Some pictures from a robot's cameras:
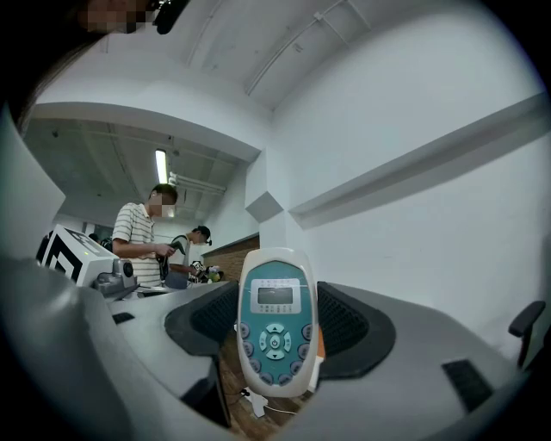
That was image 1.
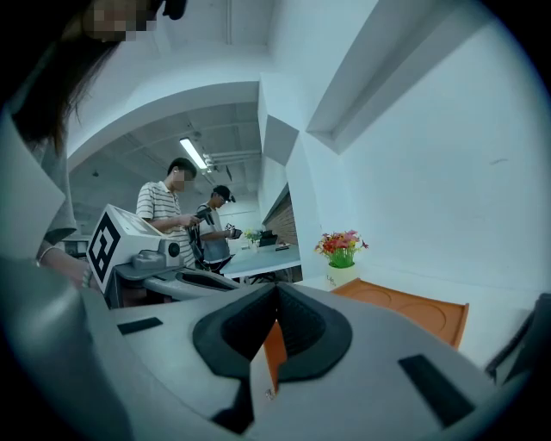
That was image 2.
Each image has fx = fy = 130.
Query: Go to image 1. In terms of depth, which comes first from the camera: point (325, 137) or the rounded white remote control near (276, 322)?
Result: the rounded white remote control near (276, 322)
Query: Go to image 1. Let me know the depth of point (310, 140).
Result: 950 mm
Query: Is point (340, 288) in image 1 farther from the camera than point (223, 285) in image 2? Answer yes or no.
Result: no
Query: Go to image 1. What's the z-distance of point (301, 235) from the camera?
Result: 1057 mm
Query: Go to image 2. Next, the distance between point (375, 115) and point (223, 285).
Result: 675 mm
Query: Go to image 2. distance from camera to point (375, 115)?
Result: 344 mm
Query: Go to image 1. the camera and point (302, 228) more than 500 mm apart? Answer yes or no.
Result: yes
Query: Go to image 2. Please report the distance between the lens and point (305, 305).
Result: 69 mm
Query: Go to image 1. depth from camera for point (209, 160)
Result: 2499 mm
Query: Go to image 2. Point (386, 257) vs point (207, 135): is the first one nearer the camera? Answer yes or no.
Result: yes
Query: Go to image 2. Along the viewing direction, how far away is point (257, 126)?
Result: 2322 mm
